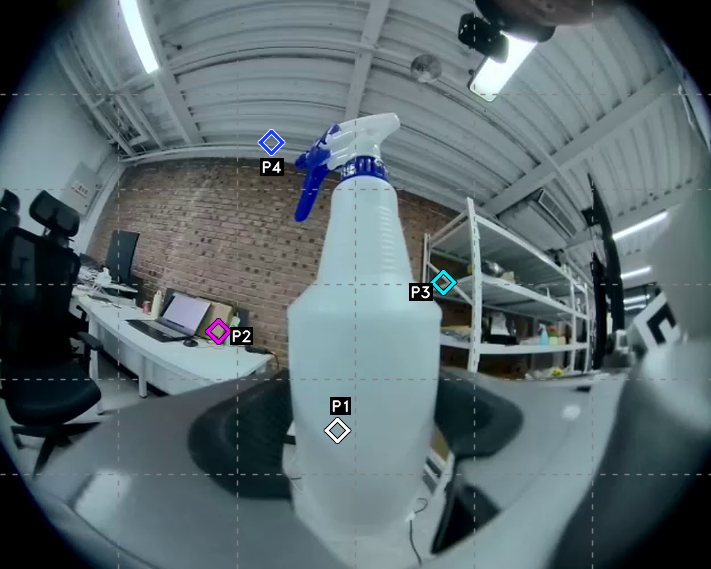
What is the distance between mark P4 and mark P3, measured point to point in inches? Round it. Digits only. 93
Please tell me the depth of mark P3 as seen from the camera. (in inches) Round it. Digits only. 60
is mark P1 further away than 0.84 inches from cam Yes.
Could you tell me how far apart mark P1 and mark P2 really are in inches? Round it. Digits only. 49
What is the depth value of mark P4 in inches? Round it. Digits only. 59
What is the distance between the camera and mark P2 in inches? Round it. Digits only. 36
